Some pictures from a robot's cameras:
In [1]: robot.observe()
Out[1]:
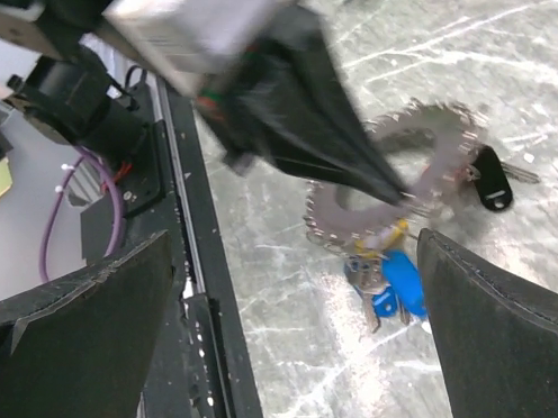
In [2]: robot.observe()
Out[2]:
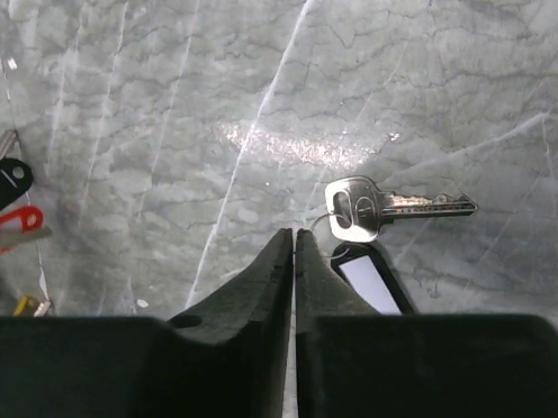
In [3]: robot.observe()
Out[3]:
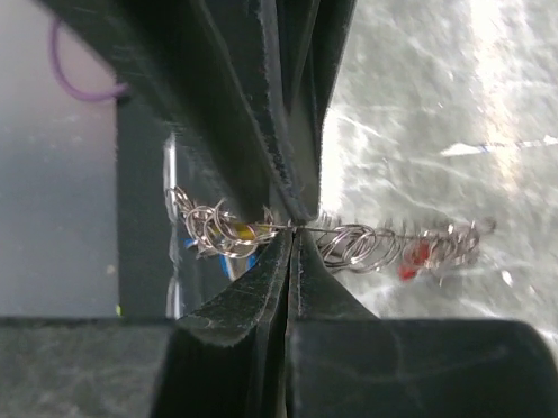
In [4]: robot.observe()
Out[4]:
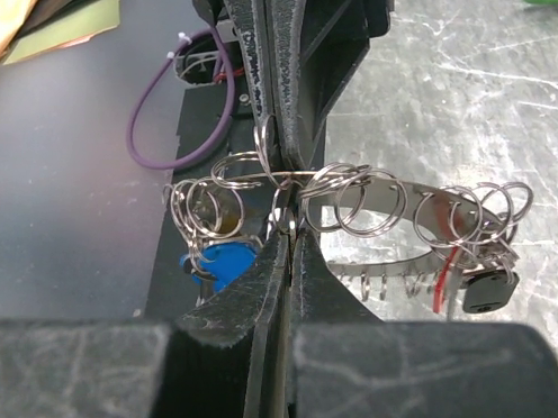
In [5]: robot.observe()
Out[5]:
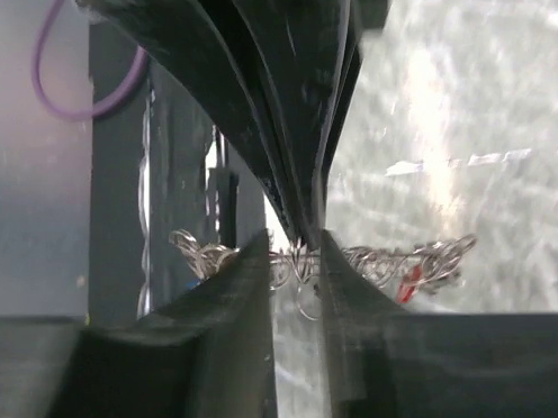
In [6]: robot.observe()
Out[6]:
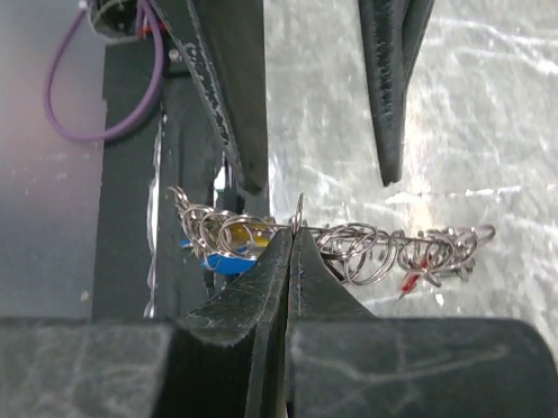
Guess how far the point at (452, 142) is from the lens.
Around 37.5 cm.
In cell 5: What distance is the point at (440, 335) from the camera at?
3.3 cm from the camera.
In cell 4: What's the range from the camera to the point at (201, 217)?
Around 16.6 cm.
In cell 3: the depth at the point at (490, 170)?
It's roughly 28.0 cm from the lens.
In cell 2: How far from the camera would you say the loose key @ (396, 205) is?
15.7 cm, roughly.
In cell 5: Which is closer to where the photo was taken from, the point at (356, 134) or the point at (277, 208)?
It looks like the point at (277, 208) is nearer.
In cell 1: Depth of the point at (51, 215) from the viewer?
I'd estimate 54.7 cm.
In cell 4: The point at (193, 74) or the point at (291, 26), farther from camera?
The point at (193, 74) lies farther out.
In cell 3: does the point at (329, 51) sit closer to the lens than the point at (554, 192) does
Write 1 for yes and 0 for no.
1
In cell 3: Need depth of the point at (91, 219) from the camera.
About 38.0 cm.
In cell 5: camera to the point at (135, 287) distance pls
About 37.4 cm from the camera.
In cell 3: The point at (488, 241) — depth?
Roughly 27.8 cm from the viewpoint.
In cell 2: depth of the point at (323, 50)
It's 14.9 cm away.
